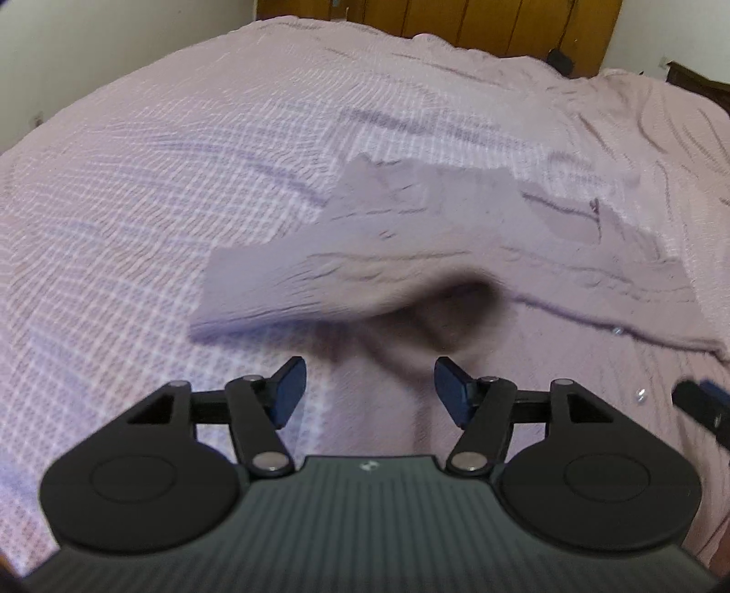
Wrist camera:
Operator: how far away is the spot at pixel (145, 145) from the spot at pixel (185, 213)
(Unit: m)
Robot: 0.158 meters.
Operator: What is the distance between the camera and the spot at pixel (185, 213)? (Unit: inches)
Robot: 9.7 inches.
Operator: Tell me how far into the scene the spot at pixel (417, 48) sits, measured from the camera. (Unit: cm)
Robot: 92.5 centimeters.
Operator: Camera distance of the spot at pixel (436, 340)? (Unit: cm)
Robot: 19.6 centimeters.
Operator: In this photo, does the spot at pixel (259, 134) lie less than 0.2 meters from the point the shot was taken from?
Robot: No.
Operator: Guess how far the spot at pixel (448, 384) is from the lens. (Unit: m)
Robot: 0.120 meters.
